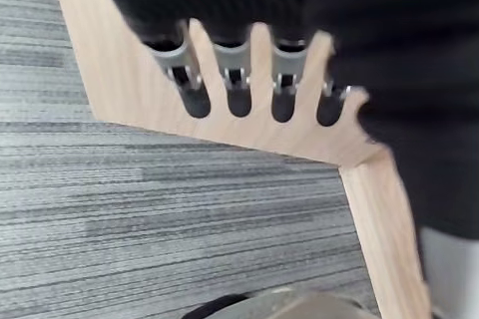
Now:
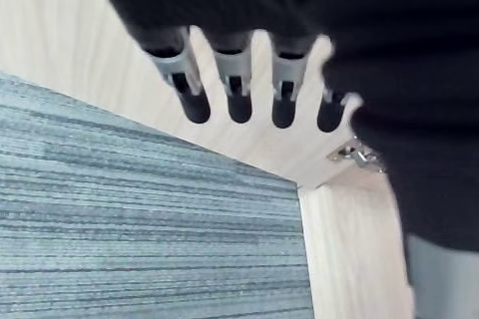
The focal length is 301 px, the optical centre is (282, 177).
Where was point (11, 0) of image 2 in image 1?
[120, 78]
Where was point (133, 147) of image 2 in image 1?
[203, 158]
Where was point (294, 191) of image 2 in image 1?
[336, 170]
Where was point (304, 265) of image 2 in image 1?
[354, 232]
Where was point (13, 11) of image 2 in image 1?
[120, 84]
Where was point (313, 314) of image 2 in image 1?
[367, 270]
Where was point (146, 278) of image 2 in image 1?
[235, 259]
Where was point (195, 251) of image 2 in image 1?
[266, 234]
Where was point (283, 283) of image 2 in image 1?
[339, 249]
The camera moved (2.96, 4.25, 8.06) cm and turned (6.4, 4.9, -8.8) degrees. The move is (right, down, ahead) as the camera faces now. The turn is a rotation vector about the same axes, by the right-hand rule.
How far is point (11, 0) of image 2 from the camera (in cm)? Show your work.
In image 1: (120, 78)
Lens distortion: small
With the camera's turn undone = (120, 78) rotated by (-6.4, -4.9, 8.8) degrees = (107, 85)
Parallax in x = 107 - 11 = 96 px
Pixels from centre = 107 - 282 = -175 px
Depth = (focal length · move right - pixels from centre · move ahead) / parallax = (301 · 2.96 - (-175) · 8.06) / 96 = (890.96 - (-1410.5)) / 96 = 2301.46 / 96 = 24.0 cm
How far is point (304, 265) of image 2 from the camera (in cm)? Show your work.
In image 1: (354, 232)
Lens distortion: small
With the camera's turn undone = (354, 232) rotated by (-6.4, -4.9, 8.8) degrees = (317, 275)
Parallax in x = 317 - 304 = 13 px
Pixels from centre = 317 - 282 = 35 px
Depth = (focal length · move right - pixels from centre · move ahead) / parallax = (301 · 2.96 - 35 · 8.06) / 13 = (890.96 - 282.1) / 13 = 608.86 / 13 = 46.8 cm
